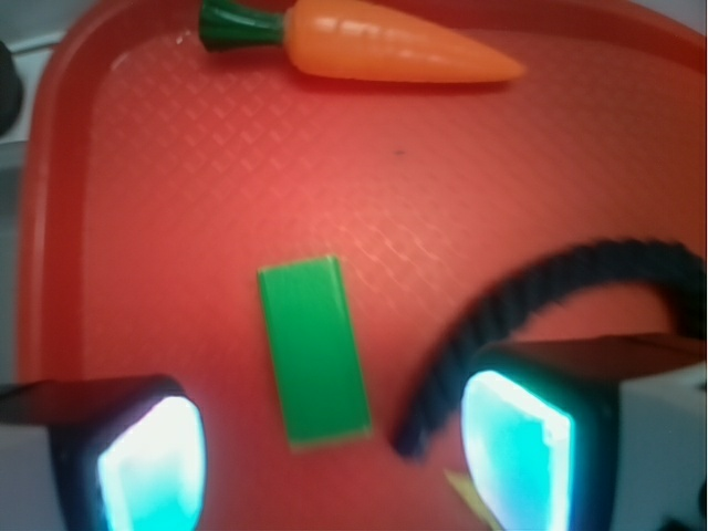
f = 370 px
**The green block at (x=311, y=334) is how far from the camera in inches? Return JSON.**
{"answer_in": 4.8}

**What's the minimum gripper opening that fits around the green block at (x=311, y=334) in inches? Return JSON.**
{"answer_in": 1.1}

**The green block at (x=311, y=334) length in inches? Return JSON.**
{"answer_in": 2.3}

